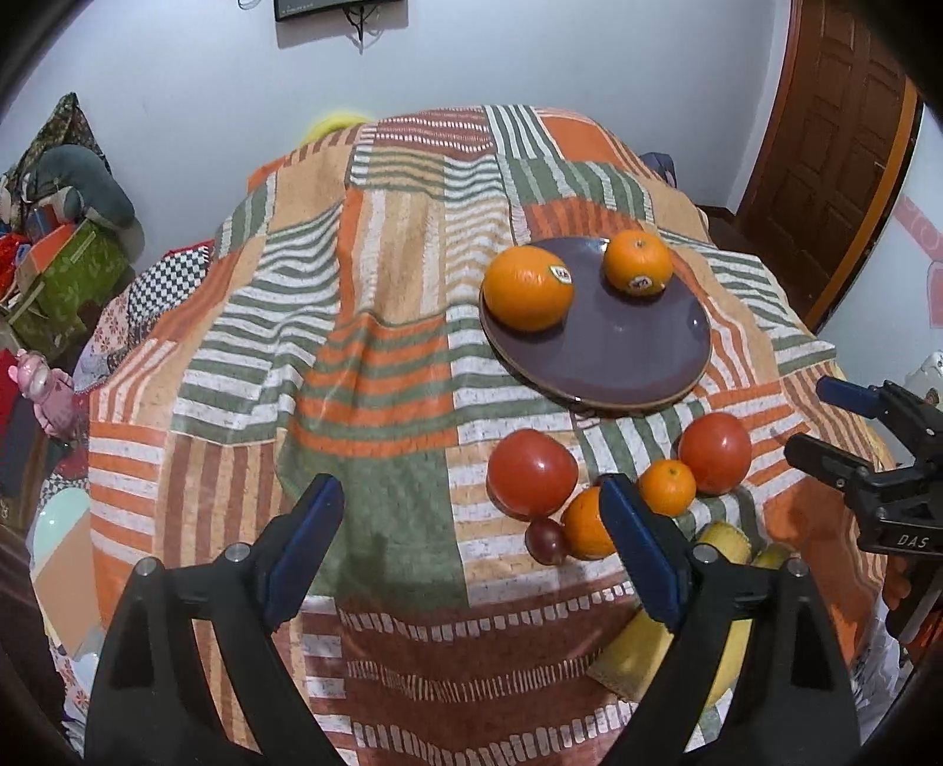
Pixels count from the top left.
**Question:** To slide the red tomato at (715, 448) away from the centre of the photo, which side of it should you push on, right or left? Return JSON.
**Answer:** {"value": "left"}

**Question:** To push the stickered orange at (528, 286) toward the red tomato at (715, 448), should I put my hand on the right or left side of the stickered orange at (528, 286), as seen from the camera? Return JSON.
**Answer:** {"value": "left"}

**Question:** If I poke the dark purple plate at (620, 352) on its left side, will it slide toward the centre of the photo? Return JSON.
**Answer:** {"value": "no"}

**Question:** To reach the dark purple plate at (620, 352) from the image centre, should the gripper move towards or away from the image's left edge? Return JSON.
**Answer:** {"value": "away from"}

